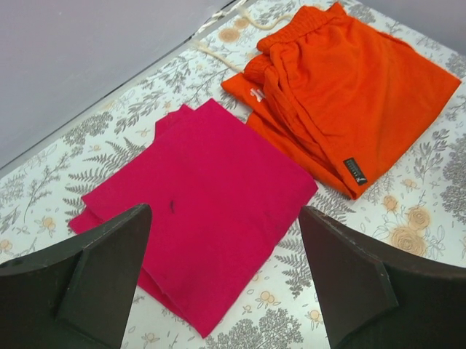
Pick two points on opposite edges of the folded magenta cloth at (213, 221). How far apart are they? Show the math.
True span ≈ 22.1 cm
Edges: (134, 158), (264, 262)
Apparent span = √((264 − 134)² + (262 − 158)²) = 166 px
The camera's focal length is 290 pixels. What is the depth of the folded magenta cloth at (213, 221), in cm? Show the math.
Distance = focal length × true span ÷ apparent span = 290 × 22.1 ÷ 166 = 38.6 cm
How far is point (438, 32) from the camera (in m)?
0.54
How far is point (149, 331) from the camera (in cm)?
32.4
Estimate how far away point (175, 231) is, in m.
0.35
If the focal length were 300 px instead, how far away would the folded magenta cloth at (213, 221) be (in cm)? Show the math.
Distance = focal length × true span ÷ apparent span = 300 × 22.1 ÷ 166 = 39.9 cm
